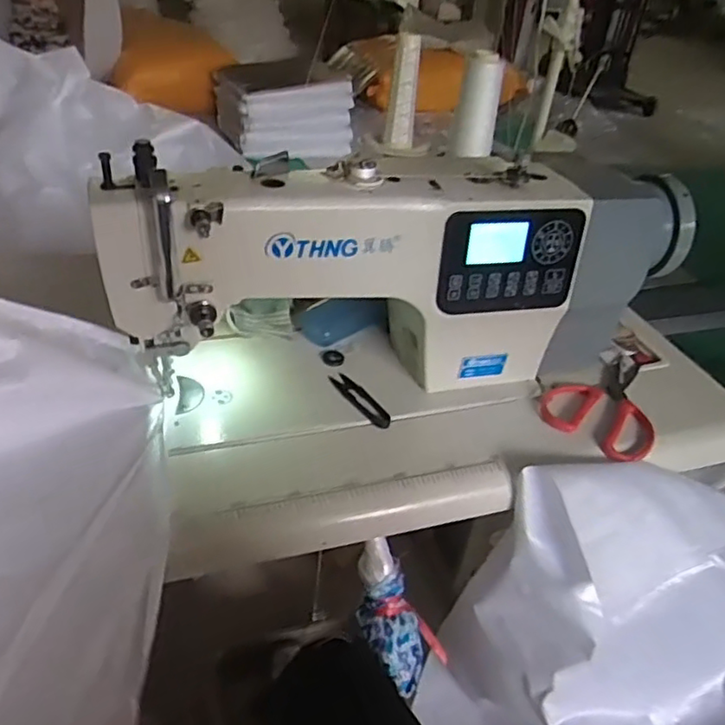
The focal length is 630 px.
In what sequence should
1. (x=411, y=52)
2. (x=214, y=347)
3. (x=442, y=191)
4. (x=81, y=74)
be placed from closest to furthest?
(x=442, y=191), (x=214, y=347), (x=411, y=52), (x=81, y=74)

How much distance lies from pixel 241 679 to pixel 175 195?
0.882m

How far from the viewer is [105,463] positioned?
0.558 m

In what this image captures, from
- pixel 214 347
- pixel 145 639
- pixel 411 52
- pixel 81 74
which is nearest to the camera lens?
pixel 145 639

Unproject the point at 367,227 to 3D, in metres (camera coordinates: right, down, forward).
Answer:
(0.004, -0.122, 0.572)

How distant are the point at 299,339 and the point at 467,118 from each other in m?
0.478

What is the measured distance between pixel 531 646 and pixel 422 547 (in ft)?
2.124

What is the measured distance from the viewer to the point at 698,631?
0.705 m

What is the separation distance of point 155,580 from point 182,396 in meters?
0.207

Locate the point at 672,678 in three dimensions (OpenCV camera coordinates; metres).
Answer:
(0.363, 0.370, 0.740)

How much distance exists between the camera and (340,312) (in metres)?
0.746

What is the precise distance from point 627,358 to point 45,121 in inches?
41.10

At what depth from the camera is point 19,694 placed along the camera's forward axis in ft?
1.338

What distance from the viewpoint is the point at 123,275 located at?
1.750 feet

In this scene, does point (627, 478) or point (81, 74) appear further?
point (81, 74)

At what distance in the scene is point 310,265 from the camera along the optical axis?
57.5 centimetres

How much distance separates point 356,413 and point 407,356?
0.102 m

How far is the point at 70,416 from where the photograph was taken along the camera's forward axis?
56.3cm

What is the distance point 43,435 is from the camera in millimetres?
552

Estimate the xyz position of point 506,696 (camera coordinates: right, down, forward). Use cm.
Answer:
(16.7, 38.7, 73.3)

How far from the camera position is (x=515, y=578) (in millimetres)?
655

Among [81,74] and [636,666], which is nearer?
[636,666]

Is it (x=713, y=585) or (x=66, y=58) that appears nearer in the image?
(x=713, y=585)
